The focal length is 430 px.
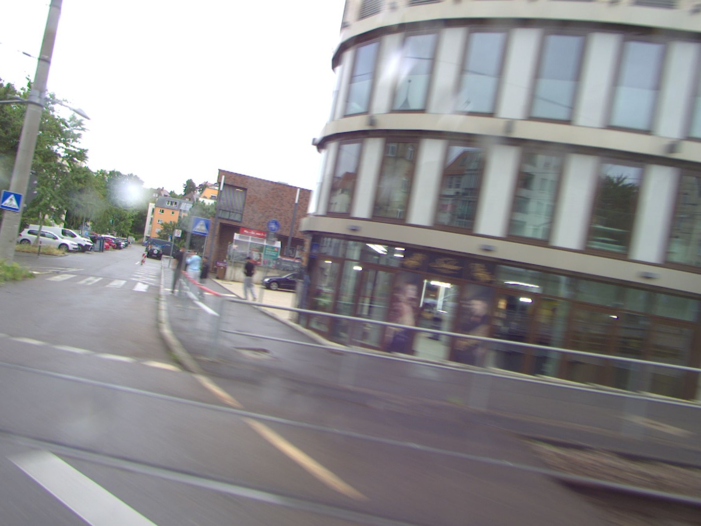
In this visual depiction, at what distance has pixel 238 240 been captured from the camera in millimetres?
34442

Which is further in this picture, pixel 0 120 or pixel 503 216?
pixel 0 120

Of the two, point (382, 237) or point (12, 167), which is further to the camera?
point (12, 167)

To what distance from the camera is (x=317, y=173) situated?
48.1 ft

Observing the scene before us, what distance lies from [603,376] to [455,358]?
3407 mm

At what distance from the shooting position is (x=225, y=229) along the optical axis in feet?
134

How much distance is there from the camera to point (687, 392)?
10.2 m

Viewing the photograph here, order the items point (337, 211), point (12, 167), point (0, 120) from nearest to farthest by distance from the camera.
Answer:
point (337, 211) → point (0, 120) → point (12, 167)

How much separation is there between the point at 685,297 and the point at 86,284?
61.7ft

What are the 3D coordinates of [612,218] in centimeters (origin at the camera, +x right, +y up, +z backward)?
(795, 128, -1338)

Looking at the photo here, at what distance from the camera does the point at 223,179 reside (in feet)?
122

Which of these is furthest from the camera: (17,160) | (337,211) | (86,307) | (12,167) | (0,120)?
(12,167)

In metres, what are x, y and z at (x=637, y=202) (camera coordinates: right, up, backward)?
(6.75, 1.37, -10.41)

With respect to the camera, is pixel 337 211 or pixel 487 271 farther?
pixel 337 211

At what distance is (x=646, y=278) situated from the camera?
33.4 ft

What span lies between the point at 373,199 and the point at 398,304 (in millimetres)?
2916

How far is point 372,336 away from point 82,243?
33990mm

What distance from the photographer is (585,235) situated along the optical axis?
10.5 m

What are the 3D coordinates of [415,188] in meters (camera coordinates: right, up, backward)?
(1.72, 1.89, -11.54)

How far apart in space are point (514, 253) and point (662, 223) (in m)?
3.45

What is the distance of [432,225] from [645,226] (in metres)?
4.92

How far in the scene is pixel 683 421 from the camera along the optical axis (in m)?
7.10

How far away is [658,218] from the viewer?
1039 centimetres
